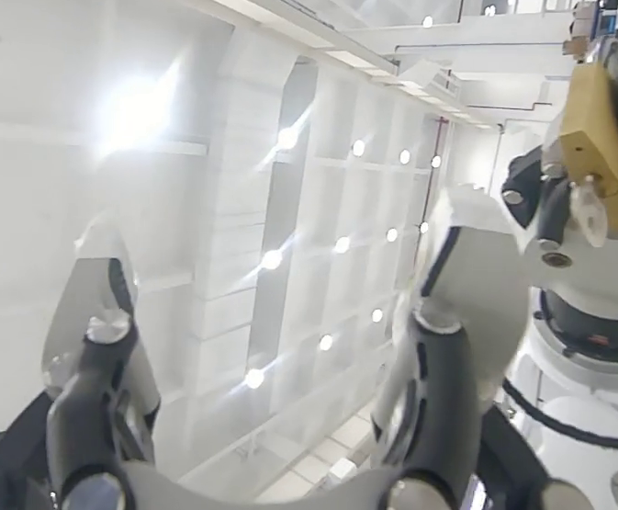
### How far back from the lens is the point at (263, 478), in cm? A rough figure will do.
Close to 549 cm.

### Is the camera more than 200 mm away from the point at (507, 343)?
No.

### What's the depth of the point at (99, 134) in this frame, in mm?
Estimated at 2889 mm.

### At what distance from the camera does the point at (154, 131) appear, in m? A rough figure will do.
Estimated at 3.28 m.

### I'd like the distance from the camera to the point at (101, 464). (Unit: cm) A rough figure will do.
I'd estimate 7 cm.

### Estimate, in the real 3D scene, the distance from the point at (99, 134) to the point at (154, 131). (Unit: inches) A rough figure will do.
Around 19 in, point to point.

